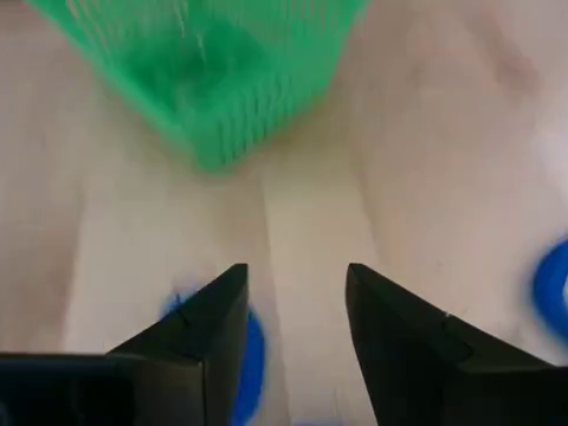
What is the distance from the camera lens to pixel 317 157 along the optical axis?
0.663ft

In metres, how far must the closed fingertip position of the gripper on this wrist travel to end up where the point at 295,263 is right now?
0.063

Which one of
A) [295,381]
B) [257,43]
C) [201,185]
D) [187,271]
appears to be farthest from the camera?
[257,43]

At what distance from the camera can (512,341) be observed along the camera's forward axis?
155 millimetres

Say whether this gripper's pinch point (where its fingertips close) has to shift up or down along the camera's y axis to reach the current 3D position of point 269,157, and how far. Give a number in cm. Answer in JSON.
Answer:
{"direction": "up", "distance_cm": 4.9}

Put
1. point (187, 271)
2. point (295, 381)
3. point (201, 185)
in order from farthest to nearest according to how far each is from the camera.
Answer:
point (201, 185)
point (187, 271)
point (295, 381)

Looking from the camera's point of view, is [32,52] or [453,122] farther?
[32,52]

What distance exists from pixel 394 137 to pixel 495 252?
0.075 meters

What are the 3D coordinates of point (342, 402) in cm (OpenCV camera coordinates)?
(2.2, 7.1, 14.4)

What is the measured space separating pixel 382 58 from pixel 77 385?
247 millimetres

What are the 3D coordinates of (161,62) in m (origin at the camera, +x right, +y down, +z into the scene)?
(-0.072, -0.089, 0.220)

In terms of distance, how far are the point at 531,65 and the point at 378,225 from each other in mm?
146

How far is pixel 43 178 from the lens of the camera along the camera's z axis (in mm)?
201

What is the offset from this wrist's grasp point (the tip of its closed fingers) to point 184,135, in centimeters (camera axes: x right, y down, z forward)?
(-4.2, -5.1, 4.0)

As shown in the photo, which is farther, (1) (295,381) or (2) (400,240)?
(2) (400,240)

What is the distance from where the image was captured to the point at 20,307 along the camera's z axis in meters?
0.164

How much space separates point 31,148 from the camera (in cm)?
21.1

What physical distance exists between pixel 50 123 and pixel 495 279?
250 mm

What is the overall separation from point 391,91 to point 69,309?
0.203 m

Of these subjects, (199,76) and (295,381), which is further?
(199,76)

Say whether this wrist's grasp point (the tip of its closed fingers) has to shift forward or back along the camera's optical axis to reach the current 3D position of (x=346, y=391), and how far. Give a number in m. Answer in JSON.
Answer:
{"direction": "forward", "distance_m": 0.036}

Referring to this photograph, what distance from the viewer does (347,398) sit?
145 mm

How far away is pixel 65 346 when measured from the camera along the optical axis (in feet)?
0.510

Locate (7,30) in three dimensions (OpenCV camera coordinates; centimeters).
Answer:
(-20.5, -13.6, 26.9)

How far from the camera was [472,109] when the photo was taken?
0.216 meters

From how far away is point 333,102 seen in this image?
222mm

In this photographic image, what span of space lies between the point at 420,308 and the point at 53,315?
156 millimetres
